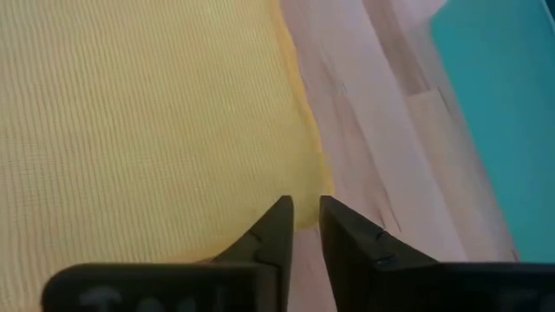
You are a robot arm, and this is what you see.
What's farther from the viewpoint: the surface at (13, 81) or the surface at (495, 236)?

the surface at (495, 236)

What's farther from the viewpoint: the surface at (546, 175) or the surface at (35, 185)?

the surface at (546, 175)

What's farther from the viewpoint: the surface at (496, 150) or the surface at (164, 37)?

the surface at (496, 150)

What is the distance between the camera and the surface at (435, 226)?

183 mm

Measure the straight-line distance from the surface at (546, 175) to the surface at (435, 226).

76 mm

